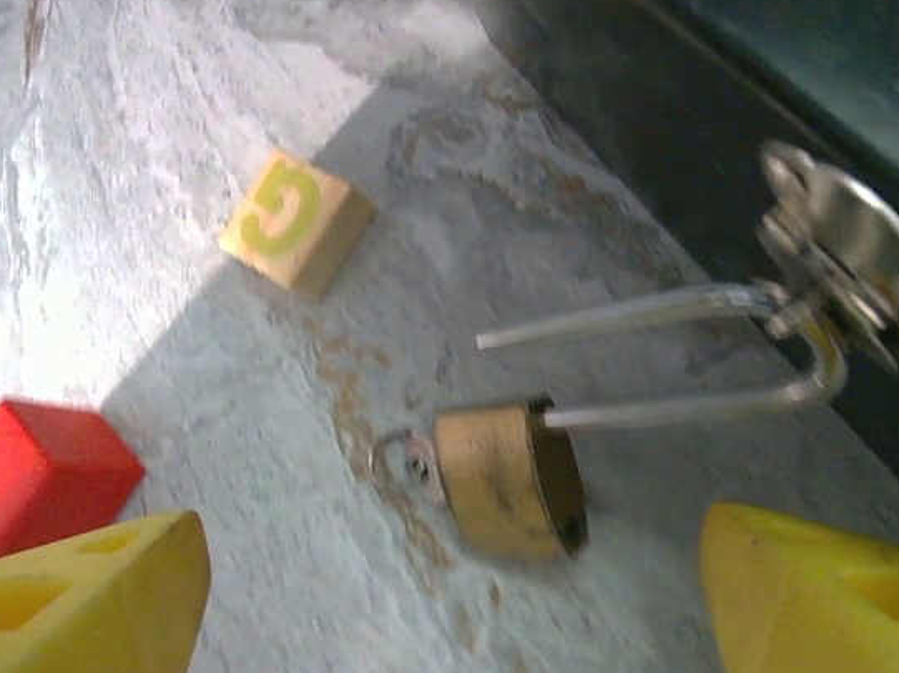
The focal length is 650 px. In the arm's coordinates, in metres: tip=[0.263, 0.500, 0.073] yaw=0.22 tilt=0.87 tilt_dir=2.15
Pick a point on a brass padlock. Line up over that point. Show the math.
Brass padlock: at (491, 464)
Spot straight below the gripper: (518, 538)
Gap right in the picture: about -0.003 m
Gap up in the picture: about 0.013 m
Picture right, in the arm's axes = (cos(yaw), sin(yaw)) = (cos(0.22), sin(0.22)) = (0.976, 0.218)
Picture up, in the arm's axes = (-sin(yaw), cos(yaw)) = (-0.218, 0.976)
Move = gap right * picture right + gap up * picture up = -0.003 * (0.976, 0.218) + 0.013 * (-0.218, 0.976) = (-0.006, 0.012) m
New position = tip + move = (0.263, 0.500) + (-0.006, 0.012) = (0.257, 0.512) m
Length of the move = sqrt((-0.006)^2 + 0.012^2) = 0.013 m
Lined up before the move (within 0.02 m)? 0.013 < 0.02, so yes
